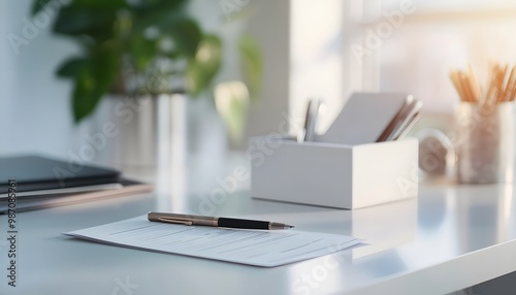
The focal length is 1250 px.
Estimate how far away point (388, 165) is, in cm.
140.5
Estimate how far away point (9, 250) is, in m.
1.141
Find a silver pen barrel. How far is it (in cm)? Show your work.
Location: (183, 219)
Opposite edges: (148, 216), (217, 222)
Apparent size = sqrt((217 - 148)^2 + (222 - 216)^2) = 69 px
Physical size: about 6.8 cm
Distance = focal length * physical size / apparent size = 1250 * 6.8 / 69 = 123.2 cm
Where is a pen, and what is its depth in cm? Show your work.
Location: (216, 221)
Opposite edges: (148, 217), (293, 226)
Apparent size = sqrt((293 - 148)^2 + (226 - 217)^2) = 145 px
Physical size: about 14.2 cm
Distance = focal length * physical size / apparent size = 1250 * 14.2 / 145 = 122.4 cm
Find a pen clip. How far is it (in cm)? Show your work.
Location: (174, 221)
Opposite edges: (158, 219), (192, 223)
Apparent size = sqrt((192 - 158)^2 + (223 - 219)^2) = 34 px
Physical size: about 3.4 cm
Distance = focal length * physical size / apparent size = 1250 * 3.4 / 34 = 125.0 cm
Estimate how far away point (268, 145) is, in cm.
142.4
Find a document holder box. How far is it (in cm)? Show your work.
Location: (334, 171)
Opposite edges: (252, 171), (417, 173)
Apparent size = sqrt((417 - 252)^2 + (173 - 171)^2) = 165 px
Physical size: about 18.4 cm
Distance = focal length * physical size / apparent size = 1250 * 18.4 / 165 = 139.4 cm
